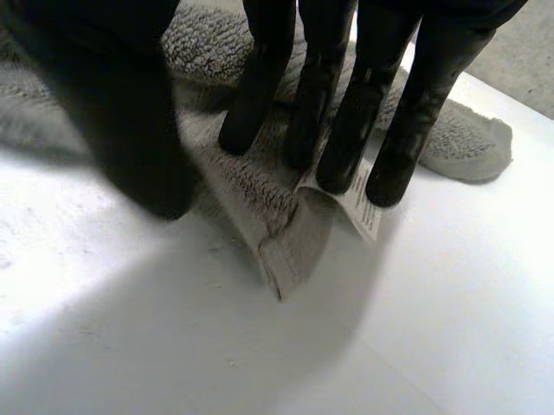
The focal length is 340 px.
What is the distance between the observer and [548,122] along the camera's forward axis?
0.464 metres

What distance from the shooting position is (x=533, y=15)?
451mm

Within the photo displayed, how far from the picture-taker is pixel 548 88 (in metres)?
0.474

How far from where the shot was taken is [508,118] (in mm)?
435

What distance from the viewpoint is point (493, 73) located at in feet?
1.637

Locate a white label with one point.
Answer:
(359, 203)

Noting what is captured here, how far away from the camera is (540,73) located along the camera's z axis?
1.548 ft

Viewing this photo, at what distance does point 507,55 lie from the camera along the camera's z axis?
0.482 metres

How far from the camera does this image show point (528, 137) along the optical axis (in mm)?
409
